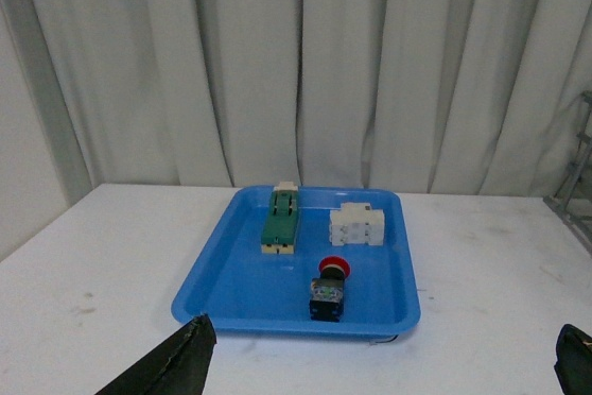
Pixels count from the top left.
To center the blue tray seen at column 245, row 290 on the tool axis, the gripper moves 4.8 inches to the left and 9.8 inches down.
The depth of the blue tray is 20.3 inches.
